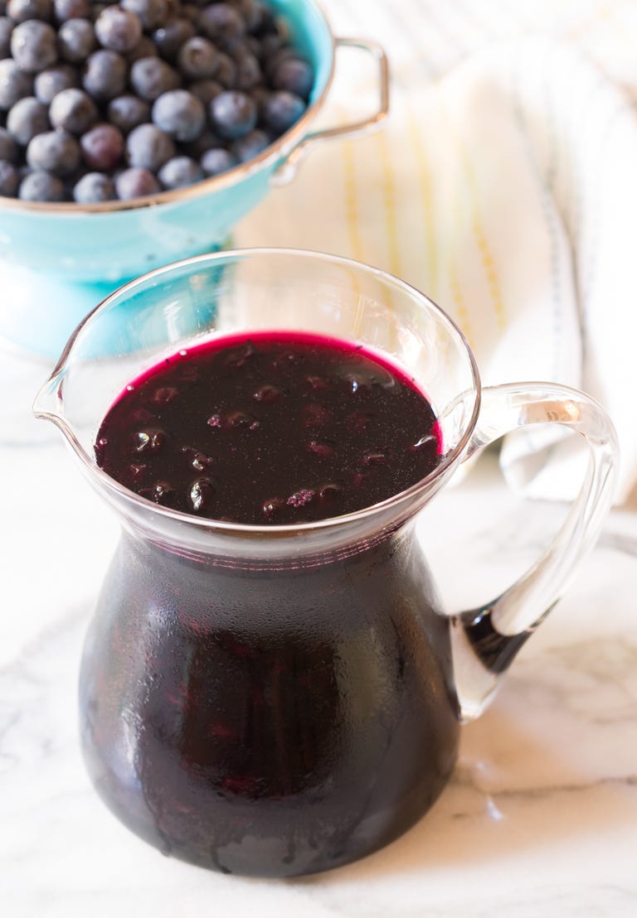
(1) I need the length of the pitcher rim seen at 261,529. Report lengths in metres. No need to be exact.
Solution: 0.09 m
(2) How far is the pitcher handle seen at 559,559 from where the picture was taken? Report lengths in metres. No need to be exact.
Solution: 0.41 m
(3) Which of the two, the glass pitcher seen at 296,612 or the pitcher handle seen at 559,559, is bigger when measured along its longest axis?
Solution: the glass pitcher
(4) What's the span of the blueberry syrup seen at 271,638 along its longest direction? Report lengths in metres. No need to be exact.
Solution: 0.12 m
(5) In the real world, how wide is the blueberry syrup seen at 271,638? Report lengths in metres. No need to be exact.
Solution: 0.08 m
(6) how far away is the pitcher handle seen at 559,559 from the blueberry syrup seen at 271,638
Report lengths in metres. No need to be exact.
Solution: 0.08 m
